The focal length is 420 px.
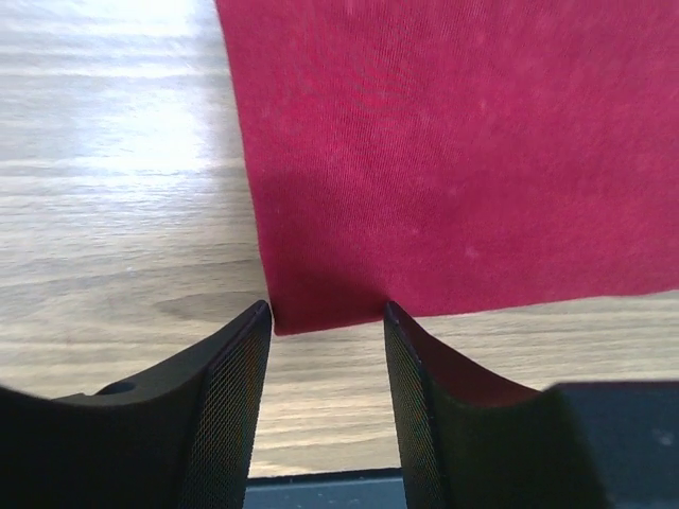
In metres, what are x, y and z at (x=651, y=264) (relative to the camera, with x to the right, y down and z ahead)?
(0.125, 0.002, 0.166)

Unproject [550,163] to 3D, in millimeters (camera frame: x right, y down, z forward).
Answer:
(71, -33, 140)

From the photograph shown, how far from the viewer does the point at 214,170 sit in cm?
13.2

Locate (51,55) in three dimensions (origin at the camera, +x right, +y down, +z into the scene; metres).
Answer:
(-0.079, -0.055, 0.111)

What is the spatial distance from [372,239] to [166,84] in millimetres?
80

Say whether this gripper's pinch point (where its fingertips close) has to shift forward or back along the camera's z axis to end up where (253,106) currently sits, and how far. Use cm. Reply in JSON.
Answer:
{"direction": "back", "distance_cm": 2.7}

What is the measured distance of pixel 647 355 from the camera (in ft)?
0.66

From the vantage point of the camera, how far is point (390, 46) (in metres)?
0.12

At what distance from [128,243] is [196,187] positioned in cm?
3.2

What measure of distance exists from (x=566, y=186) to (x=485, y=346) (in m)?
0.08

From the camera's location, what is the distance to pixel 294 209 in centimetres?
13.9

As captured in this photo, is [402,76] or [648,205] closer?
[402,76]

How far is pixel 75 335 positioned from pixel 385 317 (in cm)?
11.8

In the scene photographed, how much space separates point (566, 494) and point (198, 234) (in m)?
0.13

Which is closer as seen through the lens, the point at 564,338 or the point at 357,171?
the point at 357,171

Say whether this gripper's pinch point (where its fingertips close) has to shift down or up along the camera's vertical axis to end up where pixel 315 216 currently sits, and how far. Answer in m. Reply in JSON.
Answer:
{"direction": "up", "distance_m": 0.033}

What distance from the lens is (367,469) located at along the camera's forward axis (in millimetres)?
221

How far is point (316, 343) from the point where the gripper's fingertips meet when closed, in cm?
2.9

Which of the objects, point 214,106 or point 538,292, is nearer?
point 214,106

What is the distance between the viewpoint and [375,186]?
0.454 feet

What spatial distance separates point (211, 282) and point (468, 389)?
107 mm

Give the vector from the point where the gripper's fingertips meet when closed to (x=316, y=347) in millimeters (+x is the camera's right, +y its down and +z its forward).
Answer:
(-4, 18, 24)

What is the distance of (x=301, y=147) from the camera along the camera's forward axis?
0.13 meters

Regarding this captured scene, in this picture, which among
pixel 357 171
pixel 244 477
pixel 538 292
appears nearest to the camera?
pixel 244 477

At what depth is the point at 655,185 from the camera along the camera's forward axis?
0.15 meters

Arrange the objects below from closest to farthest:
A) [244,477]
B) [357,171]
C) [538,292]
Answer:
[244,477], [357,171], [538,292]

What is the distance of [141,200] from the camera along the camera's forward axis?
0.440 ft
